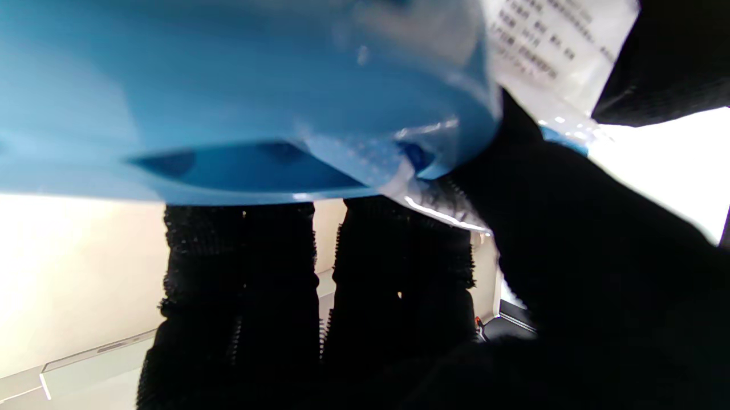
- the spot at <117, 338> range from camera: 0.529 m
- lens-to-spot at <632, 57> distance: 0.101 m
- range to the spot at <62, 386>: 0.492 m
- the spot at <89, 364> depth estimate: 0.506 m
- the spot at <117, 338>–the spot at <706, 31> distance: 0.731 m
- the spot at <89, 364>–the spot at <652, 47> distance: 0.741 m
